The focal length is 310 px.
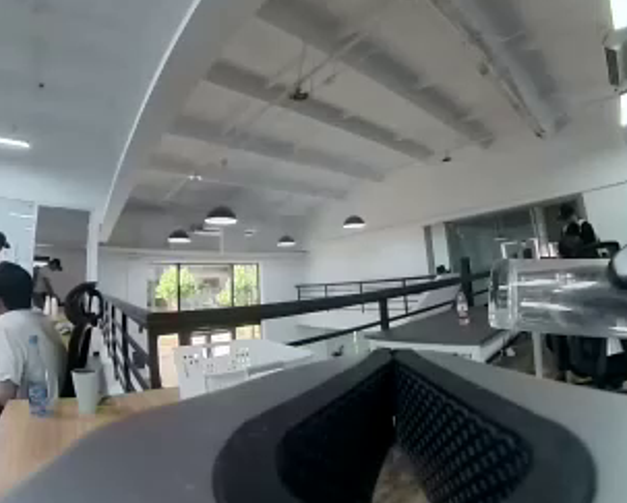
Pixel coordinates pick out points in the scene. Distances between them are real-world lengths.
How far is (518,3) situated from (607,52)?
97.8cm

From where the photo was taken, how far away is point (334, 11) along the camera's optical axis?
2512 millimetres

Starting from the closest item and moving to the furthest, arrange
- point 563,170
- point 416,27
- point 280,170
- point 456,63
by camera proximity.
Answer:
point 416,27 → point 456,63 → point 563,170 → point 280,170

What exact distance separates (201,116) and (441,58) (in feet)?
11.892

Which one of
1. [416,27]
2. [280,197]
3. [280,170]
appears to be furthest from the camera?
[280,197]

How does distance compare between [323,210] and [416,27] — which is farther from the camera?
[323,210]

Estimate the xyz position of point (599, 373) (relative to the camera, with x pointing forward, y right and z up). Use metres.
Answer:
(1.260, 1.509, -0.758)

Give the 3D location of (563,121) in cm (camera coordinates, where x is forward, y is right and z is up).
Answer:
(423.6, 454.8, 233.0)

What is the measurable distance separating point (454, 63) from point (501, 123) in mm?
2322

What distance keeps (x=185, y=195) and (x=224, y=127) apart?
2585mm

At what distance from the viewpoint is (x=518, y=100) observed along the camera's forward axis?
3.363 meters

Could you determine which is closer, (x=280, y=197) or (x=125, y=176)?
(x=125, y=176)

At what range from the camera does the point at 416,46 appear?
292.5 cm

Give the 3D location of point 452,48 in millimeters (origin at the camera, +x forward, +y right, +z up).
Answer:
(2865, 1513, 2325)

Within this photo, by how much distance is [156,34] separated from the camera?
271.2 cm

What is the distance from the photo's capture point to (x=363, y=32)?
2.598m

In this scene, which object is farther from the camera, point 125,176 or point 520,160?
point 520,160

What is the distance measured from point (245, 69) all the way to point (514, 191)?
5.113 m

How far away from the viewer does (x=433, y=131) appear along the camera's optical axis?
5.286 m

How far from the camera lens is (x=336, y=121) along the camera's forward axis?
471.4 cm

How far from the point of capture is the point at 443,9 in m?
2.002

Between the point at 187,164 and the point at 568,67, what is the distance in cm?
644.5

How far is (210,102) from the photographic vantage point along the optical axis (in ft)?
13.768
